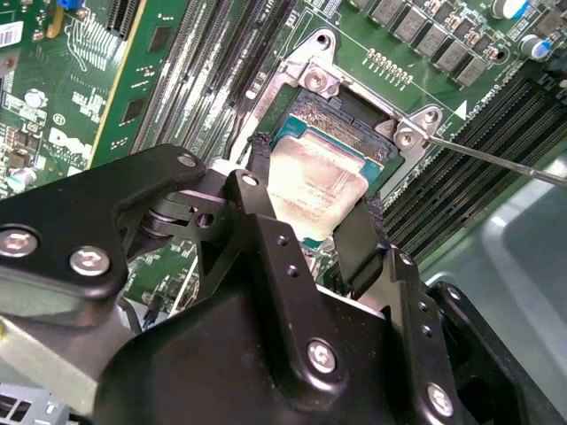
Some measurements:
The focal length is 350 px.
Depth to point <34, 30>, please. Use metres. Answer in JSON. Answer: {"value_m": 0.116}
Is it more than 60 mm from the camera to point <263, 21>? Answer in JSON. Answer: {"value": true}
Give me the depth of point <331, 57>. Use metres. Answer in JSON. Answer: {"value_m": 0.136}
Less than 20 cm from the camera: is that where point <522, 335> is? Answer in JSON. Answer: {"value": true}
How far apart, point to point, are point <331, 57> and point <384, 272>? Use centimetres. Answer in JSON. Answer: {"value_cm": 8.3}
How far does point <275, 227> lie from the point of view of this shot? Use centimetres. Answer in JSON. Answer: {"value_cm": 8.8}
